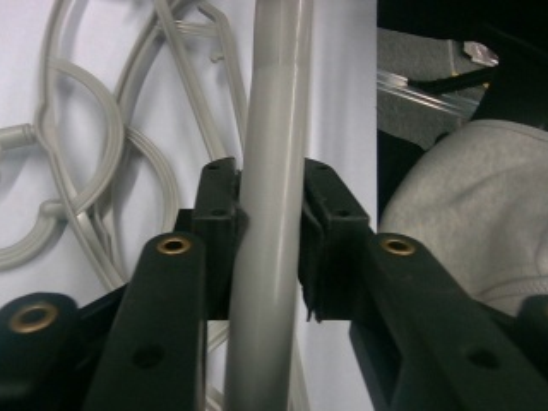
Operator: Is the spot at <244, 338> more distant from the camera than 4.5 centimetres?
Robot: yes
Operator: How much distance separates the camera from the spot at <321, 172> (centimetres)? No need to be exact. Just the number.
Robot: 11
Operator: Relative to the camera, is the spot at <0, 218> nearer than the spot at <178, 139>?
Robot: yes
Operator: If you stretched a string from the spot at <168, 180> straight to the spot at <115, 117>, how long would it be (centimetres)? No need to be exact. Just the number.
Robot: 5
